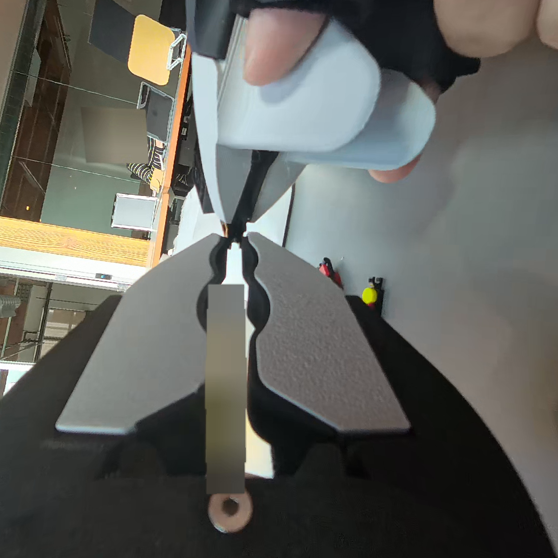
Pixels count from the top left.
<question>Distance from pixel (98, 25) to pixel (258, 57) in inches? Answer in JSON.</question>
<answer>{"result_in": 88.5}</answer>
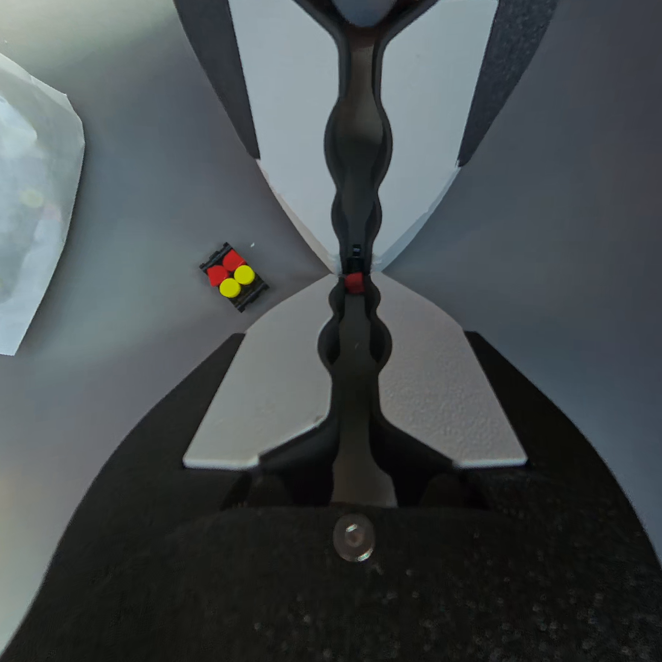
<question>Distance from pixel (207, 214) to the grey table @ (613, 200) in inches? Answer in JSON.</question>
<answer>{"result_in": 7.2}</answer>
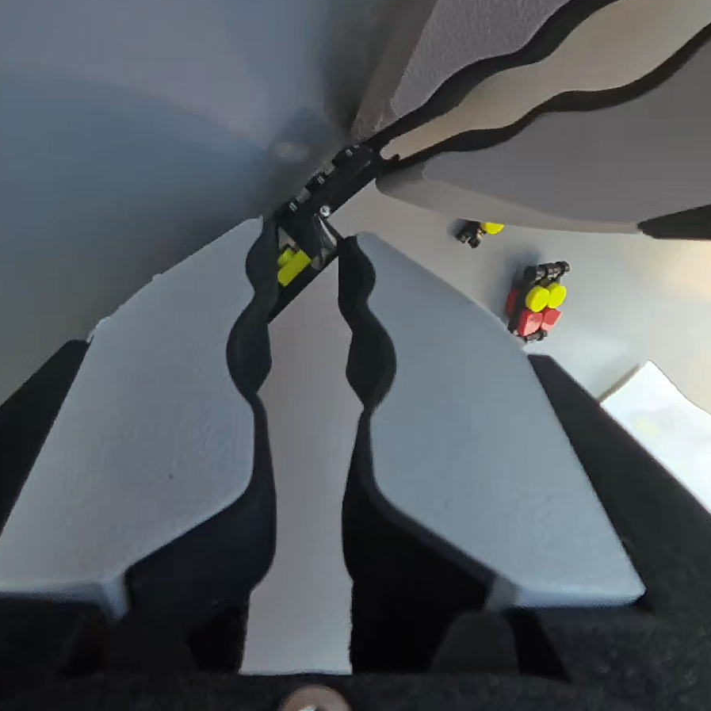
<question>Distance from the black strip @ (330, 184) to pixel (249, 522) in inches? Answer in JSON.</question>
<answer>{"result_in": 3.2}</answer>
